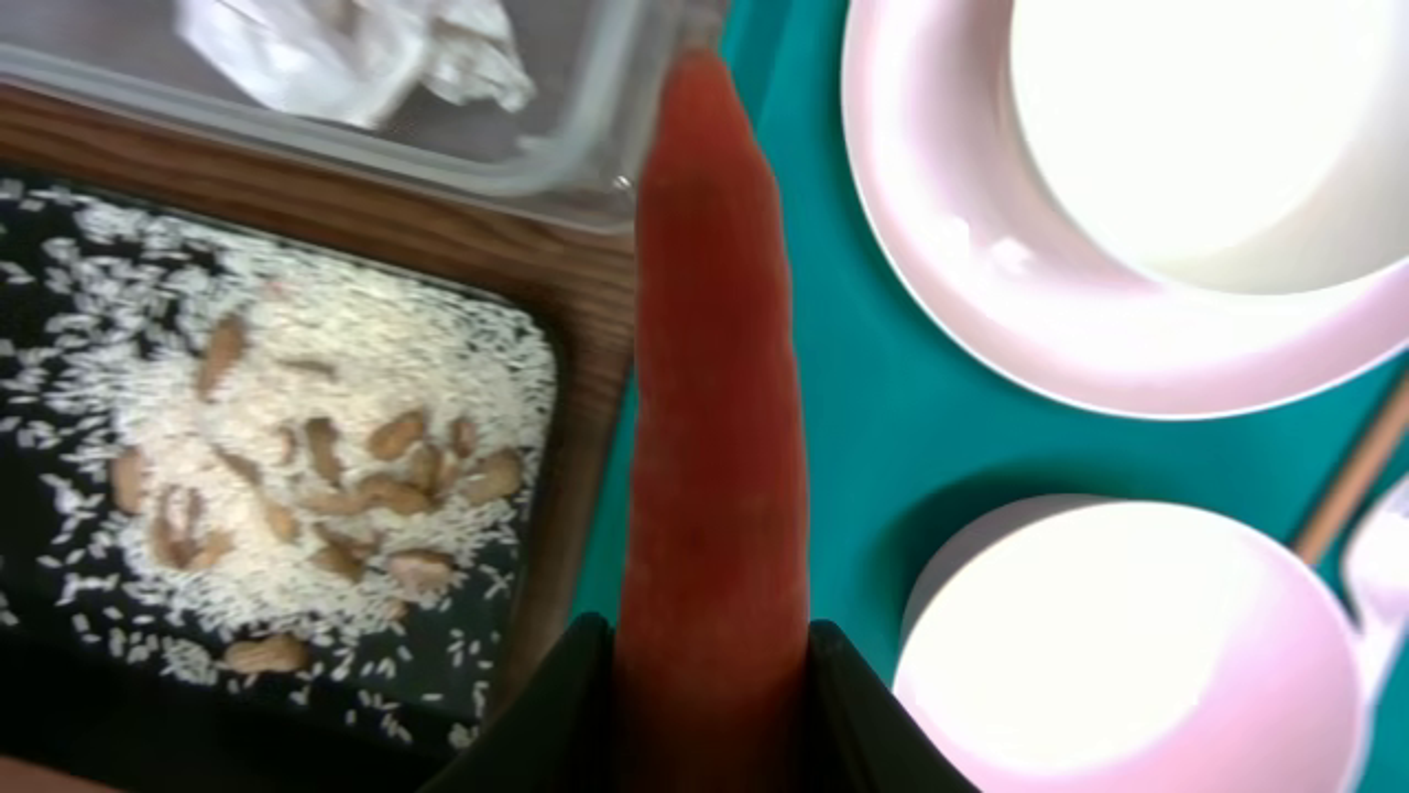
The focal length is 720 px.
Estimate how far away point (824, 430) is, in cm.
22.8
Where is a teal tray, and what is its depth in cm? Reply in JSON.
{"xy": [936, 441], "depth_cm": 22.5}
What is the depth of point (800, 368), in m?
0.226
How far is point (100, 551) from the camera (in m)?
0.258
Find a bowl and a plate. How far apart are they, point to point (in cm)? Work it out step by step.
Bowl: at (1128, 657), depth ≈ 22.7 cm
Plate: at (1128, 344), depth ≈ 20.9 cm
Gap across the image ≈ 9.9 cm
Depth gap = 22.7 − 20.9 = 1.8 cm
Total distance = √(gap across the image² + depth gap²) = √(9.9² + 1.8²) = 10.1 cm
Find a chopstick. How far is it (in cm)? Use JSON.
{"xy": [1337, 496], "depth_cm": 21.4}
